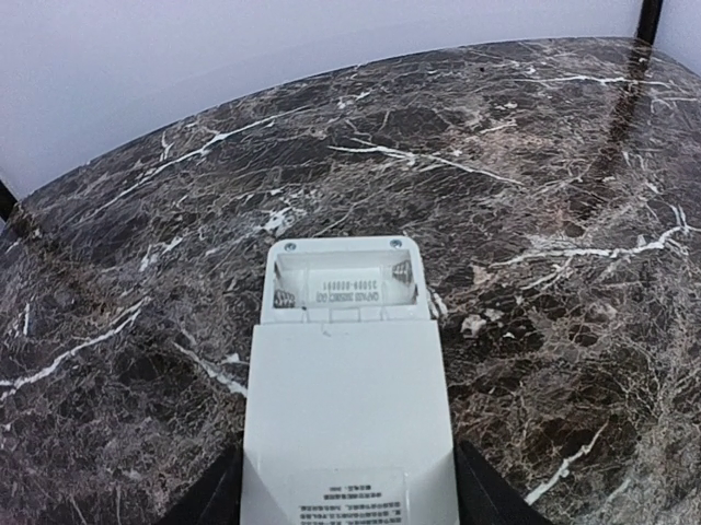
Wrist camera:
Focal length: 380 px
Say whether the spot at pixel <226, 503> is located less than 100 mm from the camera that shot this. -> yes
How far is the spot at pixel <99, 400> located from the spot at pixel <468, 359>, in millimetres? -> The segment joining the spot at pixel <99, 400> and the spot at pixel <468, 359> has a length of 241 mm.
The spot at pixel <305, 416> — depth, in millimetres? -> Seen from the camera, the spot at pixel <305, 416> lies at a depth of 91 mm.
